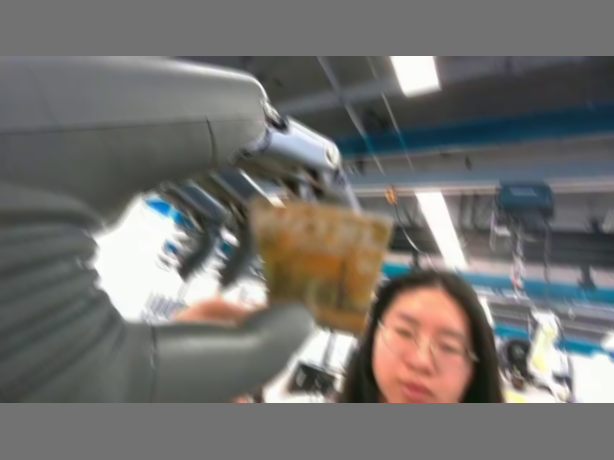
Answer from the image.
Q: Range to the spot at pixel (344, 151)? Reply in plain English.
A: The camera sees the spot at pixel (344, 151) at a depth of 2.67 m.
